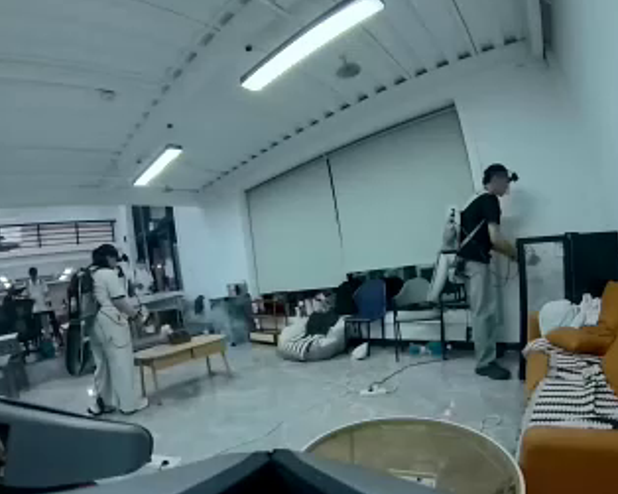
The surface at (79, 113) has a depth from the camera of 2.320 meters.
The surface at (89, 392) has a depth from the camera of 2.443 meters.
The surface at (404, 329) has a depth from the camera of 3.119 meters.
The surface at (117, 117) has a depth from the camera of 2.617 meters.
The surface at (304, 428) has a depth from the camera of 1.599 meters.
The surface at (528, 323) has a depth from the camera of 1.771 meters.
